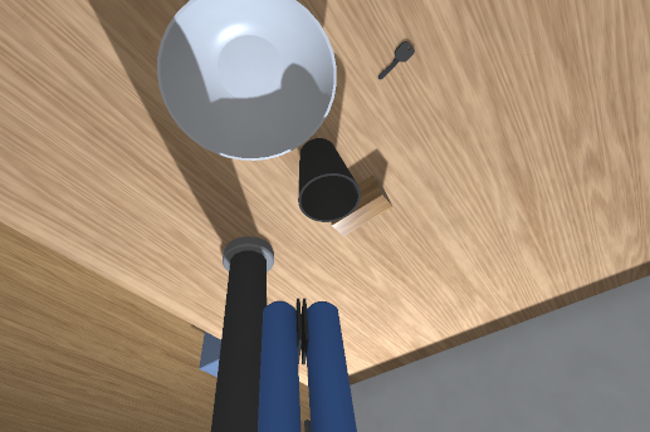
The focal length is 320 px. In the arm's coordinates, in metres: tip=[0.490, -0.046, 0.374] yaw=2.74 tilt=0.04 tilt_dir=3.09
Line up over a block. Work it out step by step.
Block: pixel (366, 207)
Spot straight below the gripper: (275, 65)
Error right in the image ≈ 0.132 m
Error up in the image ≈ -0.185 m
Image right, in the arm's axes = (cos(yaw), sin(yaw)) = (cos(2.74), sin(2.74)) = (-0.920, 0.391)
Image up, in the arm's axes = (-sin(yaw), cos(yaw)) = (-0.391, -0.920)
Move = error right * image right + error up * image up = 0.132 * (-0.920, 0.391) + (-0.185) * (-0.391, -0.920) = (-0.049, 0.222) m
Target = tip + move = (0.490, -0.046) + (-0.049, 0.222) = (0.441, 0.176) m
Length of the move = sqrt((-0.049)^2 + 0.222^2) = 0.227 m
Lined up before the move (within 0.02 m)? 0.227 >= 0.02, so no
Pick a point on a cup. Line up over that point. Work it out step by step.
Cup: pixel (328, 190)
Spot straight below the gripper: (275, 65)
Error right in the image ≈ 0.073 m
Error up in the image ≈ -0.152 m
Image right, in the arm's axes = (cos(yaw), sin(yaw)) = (cos(2.74), sin(2.74)) = (-0.920, 0.391)
Image up, in the arm's axes = (-sin(yaw), cos(yaw)) = (-0.391, -0.920)
Move = error right * image right + error up * image up = 0.073 * (-0.920, 0.391) + (-0.152) * (-0.391, -0.920) = (-0.008, 0.168) m
Target = tip + move = (0.490, -0.046) + (-0.008, 0.168) = (0.482, 0.122) m
Length of the move = sqrt((-0.008)^2 + 0.168^2) = 0.168 m
Lined up before the move (within 0.02 m)? 0.168 >= 0.02, so no
